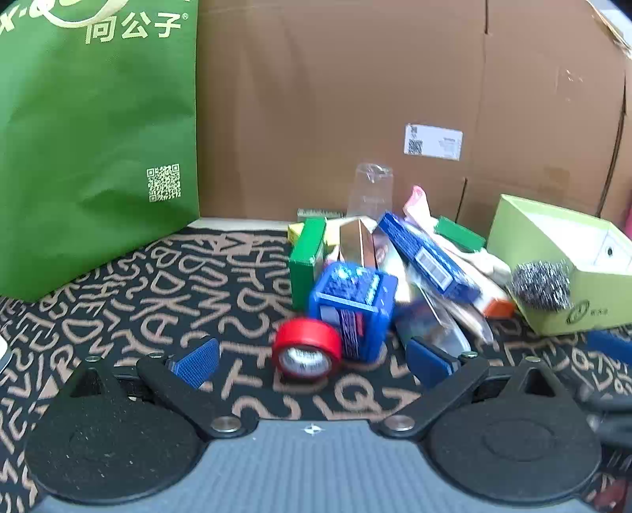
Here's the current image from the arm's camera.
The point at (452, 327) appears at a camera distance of 201 mm.
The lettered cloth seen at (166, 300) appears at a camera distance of 256 mm.
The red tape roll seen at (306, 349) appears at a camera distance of 179 mm.
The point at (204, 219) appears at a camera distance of 408 mm.
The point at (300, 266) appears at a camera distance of 225 mm.
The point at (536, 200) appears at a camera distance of 359 mm.
